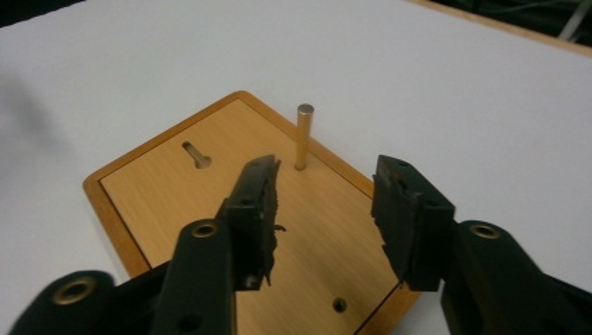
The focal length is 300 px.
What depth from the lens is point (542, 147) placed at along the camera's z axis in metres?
0.198

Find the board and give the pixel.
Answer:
[211, 210]

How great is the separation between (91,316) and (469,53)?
12.49 inches

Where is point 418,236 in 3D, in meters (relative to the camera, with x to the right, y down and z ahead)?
(0.030, 0.017, 0.074)

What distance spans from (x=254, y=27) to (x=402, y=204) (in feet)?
0.997

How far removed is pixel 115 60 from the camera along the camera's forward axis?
0.303 m

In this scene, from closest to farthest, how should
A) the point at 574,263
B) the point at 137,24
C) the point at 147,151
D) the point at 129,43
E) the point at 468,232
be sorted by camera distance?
the point at 468,232
the point at 574,263
the point at 147,151
the point at 129,43
the point at 137,24

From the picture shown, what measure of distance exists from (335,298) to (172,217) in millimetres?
92

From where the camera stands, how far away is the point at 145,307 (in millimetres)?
65

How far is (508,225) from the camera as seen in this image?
0.166m

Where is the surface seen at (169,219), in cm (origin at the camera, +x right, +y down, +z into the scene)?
(-6.6, 2.8, 15.9)

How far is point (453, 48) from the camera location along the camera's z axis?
277 mm

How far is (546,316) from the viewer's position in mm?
47

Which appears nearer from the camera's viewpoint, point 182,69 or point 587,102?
point 587,102

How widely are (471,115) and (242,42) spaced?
22.1 centimetres

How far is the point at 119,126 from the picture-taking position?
9.45 inches

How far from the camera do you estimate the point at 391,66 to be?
26.6cm
